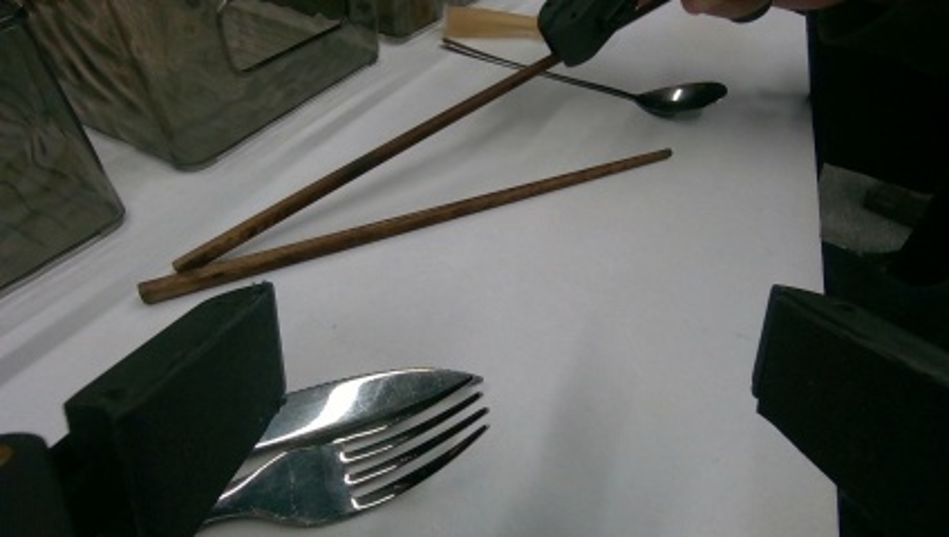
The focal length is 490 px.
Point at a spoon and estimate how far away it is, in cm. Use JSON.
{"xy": [670, 101], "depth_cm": 29.2}
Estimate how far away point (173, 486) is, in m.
0.061
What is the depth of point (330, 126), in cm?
25.0
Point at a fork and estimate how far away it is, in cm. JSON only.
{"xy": [305, 491], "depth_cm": 12.9}
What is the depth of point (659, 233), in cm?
22.1
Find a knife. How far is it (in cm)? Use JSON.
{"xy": [330, 408], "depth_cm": 14.5}
